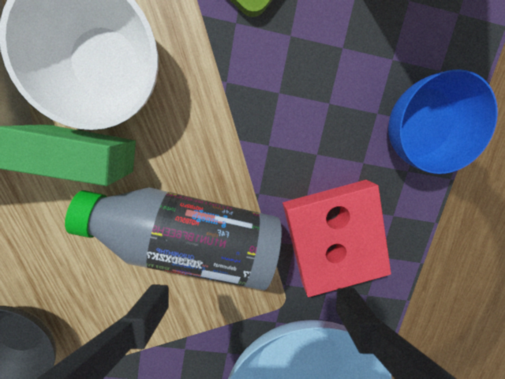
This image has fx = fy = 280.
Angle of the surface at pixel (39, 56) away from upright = 28 degrees
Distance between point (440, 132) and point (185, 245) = 8.2in
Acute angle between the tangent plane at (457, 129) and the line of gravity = 32 degrees
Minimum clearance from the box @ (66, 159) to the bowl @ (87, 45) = 0.2in
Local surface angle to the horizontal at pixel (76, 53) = 0 degrees
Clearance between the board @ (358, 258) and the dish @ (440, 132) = 1.0in
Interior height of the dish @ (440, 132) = 1.1in
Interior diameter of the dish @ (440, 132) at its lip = 2.6in
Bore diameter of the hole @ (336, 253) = 0.7in
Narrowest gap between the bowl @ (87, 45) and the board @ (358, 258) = 4.7in
